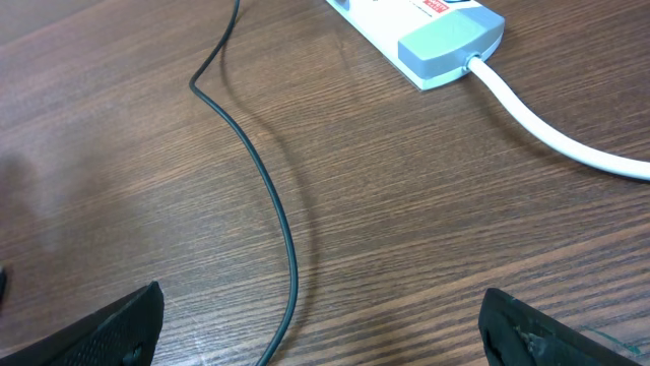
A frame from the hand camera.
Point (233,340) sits 16 centimetres from the camera.
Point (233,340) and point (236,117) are 16 centimetres apart.
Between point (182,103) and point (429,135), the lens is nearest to point (429,135).
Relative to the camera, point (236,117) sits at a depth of 25 centimetres.
